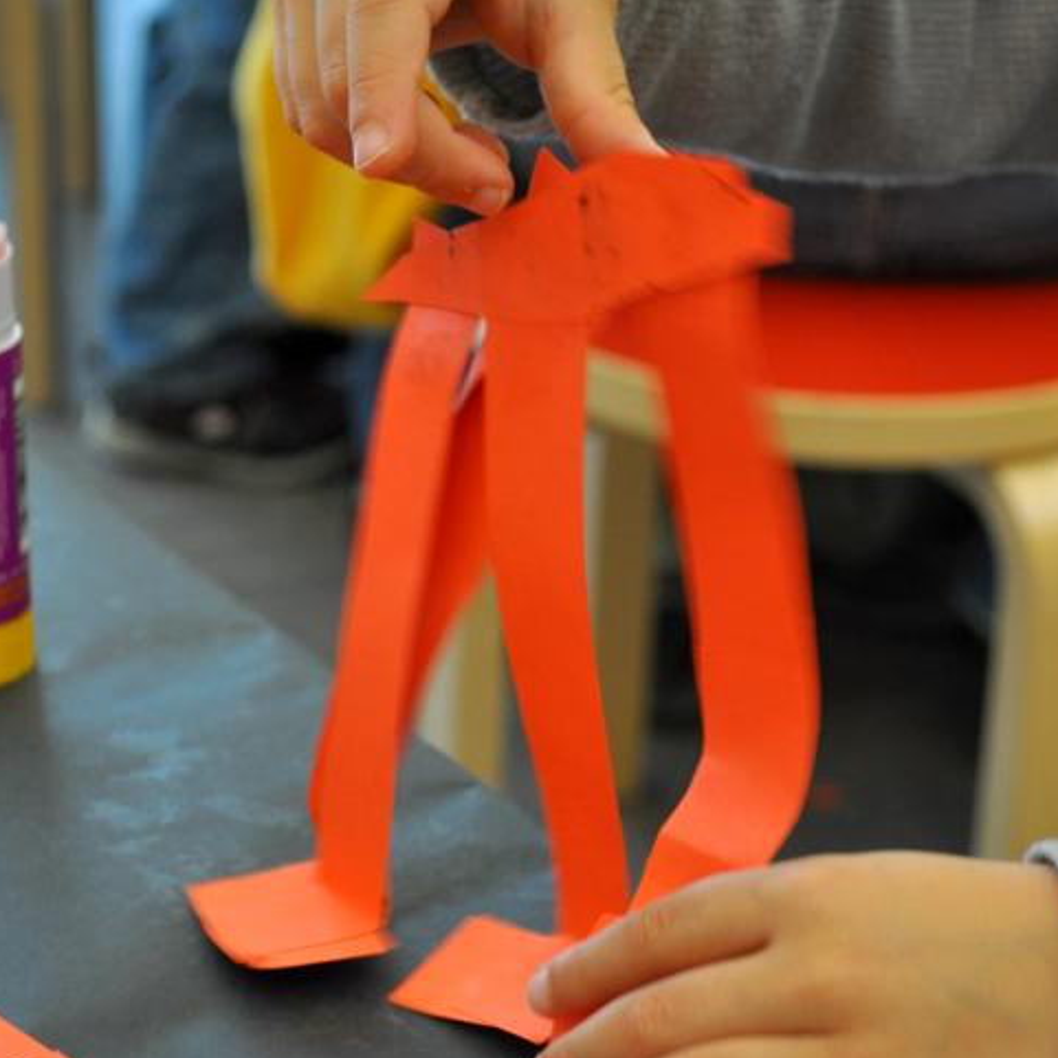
Q1. What's the physical length of the red paper cutout at x=533, y=544?
A. 0.9 feet
B. 0.6 feet
A1. B. 0.6 feet

Q2. Test: the black shoe at x=232, y=412 width greater than 0.6 feet?
A. No
B. Yes
A2. A. No

Q3. Estimate the real-world distance between the black shoe at x=232, y=412 and the red paper cutout at x=533, y=544.
A. 3.9 feet
B. 1.1 feet
C. 2.1 feet
D. 0.6 feet
A3. A. 3.9 feet

